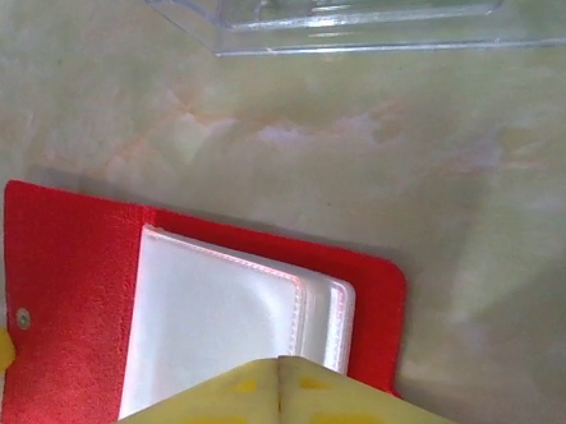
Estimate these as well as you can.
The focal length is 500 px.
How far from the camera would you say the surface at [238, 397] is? about 0.076 m
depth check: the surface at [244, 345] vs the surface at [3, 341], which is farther the surface at [3, 341]
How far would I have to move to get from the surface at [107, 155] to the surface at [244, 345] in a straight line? about 0.086 m
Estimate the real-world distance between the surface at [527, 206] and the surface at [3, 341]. about 0.195 m
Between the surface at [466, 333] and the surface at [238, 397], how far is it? about 0.059 m
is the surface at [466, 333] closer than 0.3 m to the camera yes
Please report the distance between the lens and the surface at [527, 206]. about 0.105 m
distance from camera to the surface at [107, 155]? about 0.176 m
